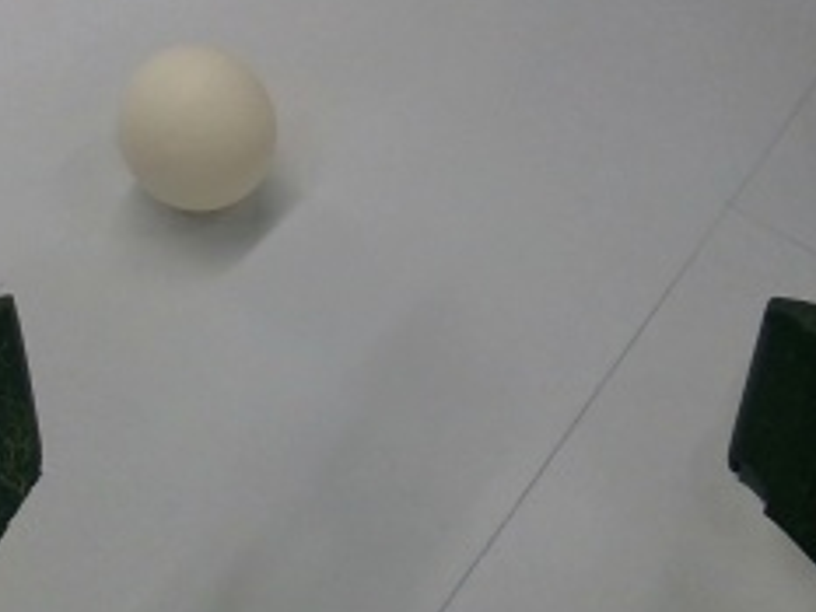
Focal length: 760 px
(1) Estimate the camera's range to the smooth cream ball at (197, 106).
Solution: About 17.5 centimetres.
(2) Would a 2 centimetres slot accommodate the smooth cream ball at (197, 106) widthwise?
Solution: No.
